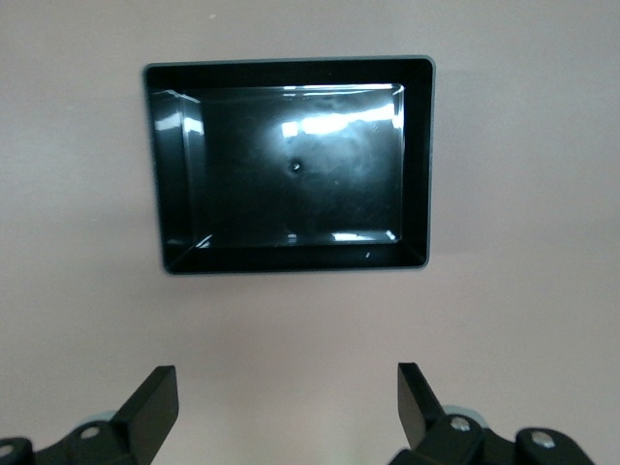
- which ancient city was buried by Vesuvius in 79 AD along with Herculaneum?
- Pompeii
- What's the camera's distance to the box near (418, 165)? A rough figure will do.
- 48 cm
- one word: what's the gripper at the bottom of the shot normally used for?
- grasping
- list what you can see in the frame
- black rectangular tray, two gripper fingers, pale surface
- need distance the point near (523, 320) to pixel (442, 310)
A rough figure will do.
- 13 cm
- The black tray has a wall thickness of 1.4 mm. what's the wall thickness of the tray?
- 1.4 mm
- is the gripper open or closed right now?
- open
